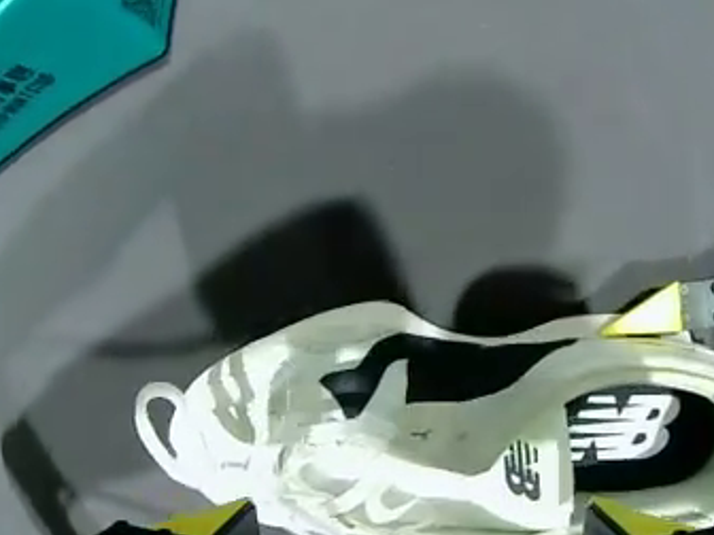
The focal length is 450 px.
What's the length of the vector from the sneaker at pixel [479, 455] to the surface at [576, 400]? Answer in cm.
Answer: It's about 6.3 centimeters.
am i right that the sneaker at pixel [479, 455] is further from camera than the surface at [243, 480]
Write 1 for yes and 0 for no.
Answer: 0
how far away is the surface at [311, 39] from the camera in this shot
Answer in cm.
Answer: Roughly 26.3 centimeters from the viewpoint.
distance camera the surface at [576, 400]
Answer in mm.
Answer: The camera is 167 millimeters from the surface at [576, 400].
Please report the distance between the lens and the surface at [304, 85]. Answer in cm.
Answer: Its depth is about 26.2 centimeters.
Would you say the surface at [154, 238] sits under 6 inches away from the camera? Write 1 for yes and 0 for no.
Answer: 0
